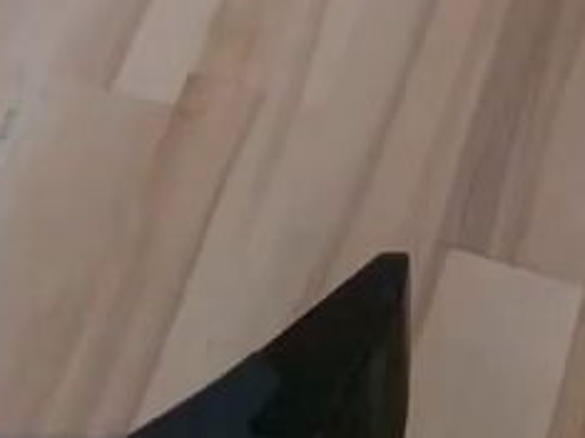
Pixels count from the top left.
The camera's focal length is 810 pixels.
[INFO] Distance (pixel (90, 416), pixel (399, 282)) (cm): 17.7
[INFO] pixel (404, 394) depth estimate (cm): 10.5
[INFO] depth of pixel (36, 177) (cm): 27.4
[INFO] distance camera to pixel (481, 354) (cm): 23.2
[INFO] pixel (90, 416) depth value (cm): 25.3
